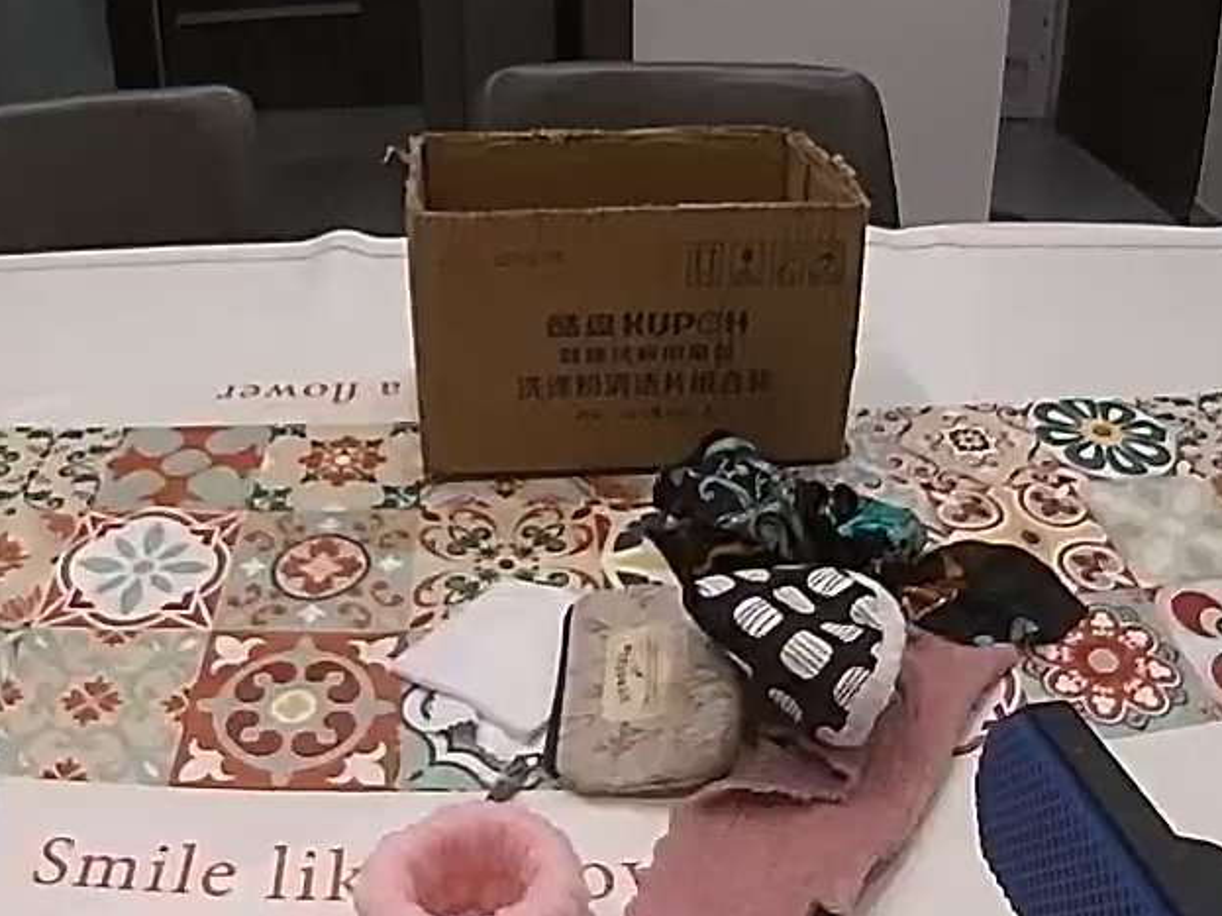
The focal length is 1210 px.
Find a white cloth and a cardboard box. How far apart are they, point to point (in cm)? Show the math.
White cloth: pixel (489, 660), depth ≈ 52.1 cm
Cardboard box: pixel (609, 297), depth ≈ 60.6 cm
Difference in the image plane ≈ 17.5 cm
Depth difference = 60.6 − 52.1 = 8.5 cm
Total distance = √(difference in the image plane² + depth difference²) = √(17.5² + 8.5²) = 19.5 cm
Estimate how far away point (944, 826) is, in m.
0.425
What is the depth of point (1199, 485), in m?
0.619
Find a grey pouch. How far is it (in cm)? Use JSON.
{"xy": [652, 703], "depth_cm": 47.1}
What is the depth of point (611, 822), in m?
0.442
